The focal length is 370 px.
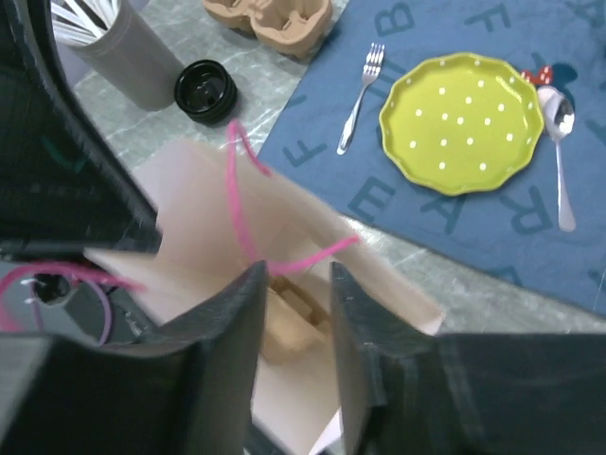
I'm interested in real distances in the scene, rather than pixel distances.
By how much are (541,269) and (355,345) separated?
441 millimetres

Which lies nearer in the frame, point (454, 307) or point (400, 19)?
point (454, 307)

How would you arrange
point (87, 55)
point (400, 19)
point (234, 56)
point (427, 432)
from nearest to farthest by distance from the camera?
1. point (427, 432)
2. point (87, 55)
3. point (400, 19)
4. point (234, 56)

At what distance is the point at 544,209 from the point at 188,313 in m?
0.468

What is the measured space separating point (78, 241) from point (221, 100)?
432 mm

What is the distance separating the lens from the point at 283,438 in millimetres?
203

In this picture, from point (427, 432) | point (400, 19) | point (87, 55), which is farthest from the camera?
point (400, 19)

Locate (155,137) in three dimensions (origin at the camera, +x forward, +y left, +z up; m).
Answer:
(0.608, 0.253, 0.144)

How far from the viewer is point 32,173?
13.8 cm

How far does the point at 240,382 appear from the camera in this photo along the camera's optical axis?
91mm

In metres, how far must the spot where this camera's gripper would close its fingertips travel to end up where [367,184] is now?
0.367

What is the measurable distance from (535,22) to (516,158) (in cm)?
20.6

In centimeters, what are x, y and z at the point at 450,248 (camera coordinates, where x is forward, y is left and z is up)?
(45.5, -17.2, -2.8)

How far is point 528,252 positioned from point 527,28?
307 millimetres

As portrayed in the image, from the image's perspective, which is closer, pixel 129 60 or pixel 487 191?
pixel 487 191

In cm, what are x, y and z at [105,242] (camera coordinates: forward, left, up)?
(16.1, 8.9, -0.7)

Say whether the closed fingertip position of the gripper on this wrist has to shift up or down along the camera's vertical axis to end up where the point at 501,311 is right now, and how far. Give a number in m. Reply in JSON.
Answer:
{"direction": "down", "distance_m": 0.081}

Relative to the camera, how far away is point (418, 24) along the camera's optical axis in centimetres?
53.8

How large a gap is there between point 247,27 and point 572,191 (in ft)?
1.663

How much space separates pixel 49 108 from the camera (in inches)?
5.26

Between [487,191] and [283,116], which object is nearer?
[487,191]

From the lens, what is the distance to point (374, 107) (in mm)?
522

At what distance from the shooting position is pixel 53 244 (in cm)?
14.6

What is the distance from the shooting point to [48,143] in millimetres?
138

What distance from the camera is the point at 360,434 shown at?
6.5 centimetres

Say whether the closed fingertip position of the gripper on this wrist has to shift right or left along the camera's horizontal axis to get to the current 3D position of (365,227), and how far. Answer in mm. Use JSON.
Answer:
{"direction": "right", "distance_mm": 77}

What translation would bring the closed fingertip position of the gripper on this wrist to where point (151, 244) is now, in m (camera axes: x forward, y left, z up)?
(0.025, 0.069, 0.010)
